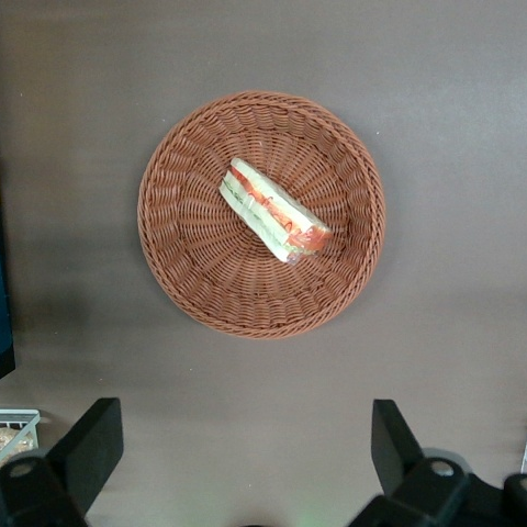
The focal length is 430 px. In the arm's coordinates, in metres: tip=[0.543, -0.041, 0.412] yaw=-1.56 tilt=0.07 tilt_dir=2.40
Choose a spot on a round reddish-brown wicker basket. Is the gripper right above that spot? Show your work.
Round reddish-brown wicker basket: pixel (211, 264)
Where the gripper would land: (280, 262)
Gap right in the image ≈ -0.096 m
Gap up in the image ≈ -0.026 m
Image right, in the arm's axes = (cos(yaw), sin(yaw)) = (cos(-1.56), sin(-1.56)) = (0.011, -1.000)
Image up, in the arm's axes = (-sin(yaw), cos(yaw)) = (1.000, 0.011)
Move = gap right × image right + gap up × image up = -0.096 × (0.011, -1.000) + (-0.026) × (1.000, 0.011) = (-0.027, 0.096) m
New position = tip + move = (0.543, -0.041) + (-0.027, 0.096) = (0.516, 0.055) m
Length of the move = √((-0.027)² + 0.096²) = 0.100 m
Lined up (within 0.02 m)? 0.100 ≥ 0.02, so no
